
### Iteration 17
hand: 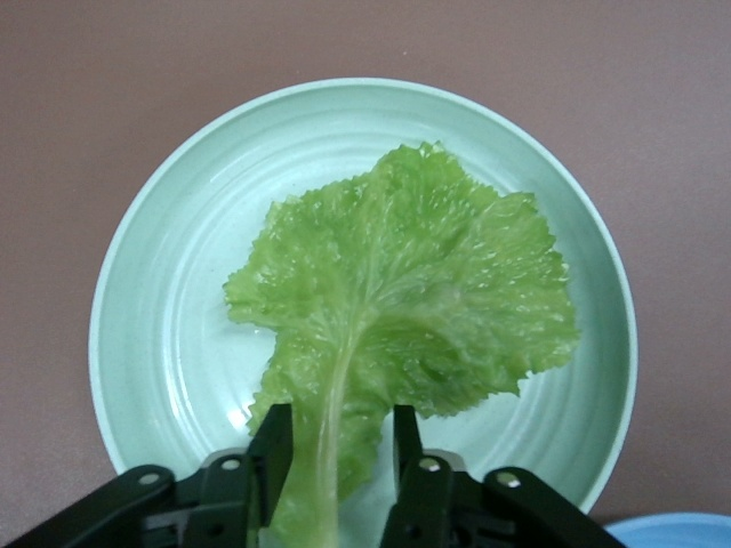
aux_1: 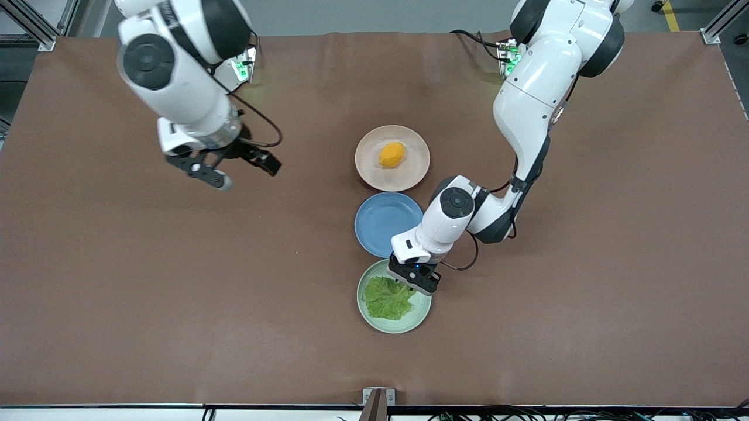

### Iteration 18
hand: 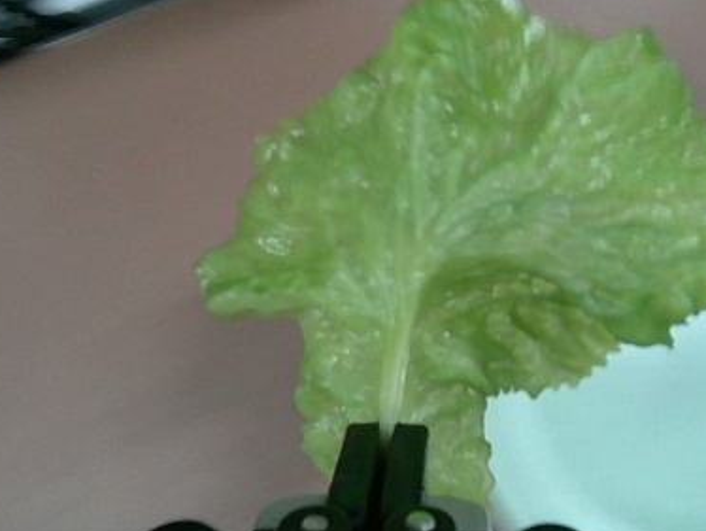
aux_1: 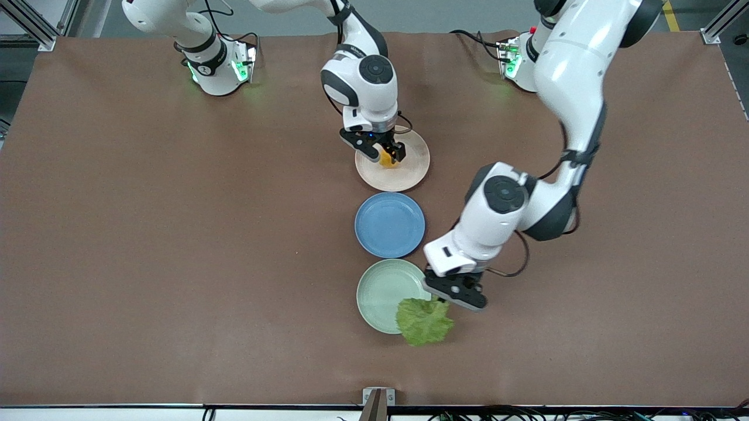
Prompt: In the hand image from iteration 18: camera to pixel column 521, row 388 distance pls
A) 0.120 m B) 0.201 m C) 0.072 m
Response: B

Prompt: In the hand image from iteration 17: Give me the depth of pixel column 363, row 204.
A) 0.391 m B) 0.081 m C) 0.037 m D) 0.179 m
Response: D

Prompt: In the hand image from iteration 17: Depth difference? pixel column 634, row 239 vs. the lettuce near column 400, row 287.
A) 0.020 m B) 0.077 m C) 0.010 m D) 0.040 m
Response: D

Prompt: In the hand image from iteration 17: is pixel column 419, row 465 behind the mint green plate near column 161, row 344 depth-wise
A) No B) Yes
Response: A

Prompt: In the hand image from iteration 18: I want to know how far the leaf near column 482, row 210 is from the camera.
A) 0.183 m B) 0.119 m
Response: A

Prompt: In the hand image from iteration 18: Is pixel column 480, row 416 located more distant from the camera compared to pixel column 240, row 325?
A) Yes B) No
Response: B

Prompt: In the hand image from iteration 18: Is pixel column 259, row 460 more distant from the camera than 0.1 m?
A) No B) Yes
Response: B

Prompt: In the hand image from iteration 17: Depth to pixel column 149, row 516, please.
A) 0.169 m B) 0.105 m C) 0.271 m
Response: B

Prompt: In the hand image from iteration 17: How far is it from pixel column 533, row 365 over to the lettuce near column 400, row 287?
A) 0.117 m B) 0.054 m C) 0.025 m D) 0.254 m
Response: B

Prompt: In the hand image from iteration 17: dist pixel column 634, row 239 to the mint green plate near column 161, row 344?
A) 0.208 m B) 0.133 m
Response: A

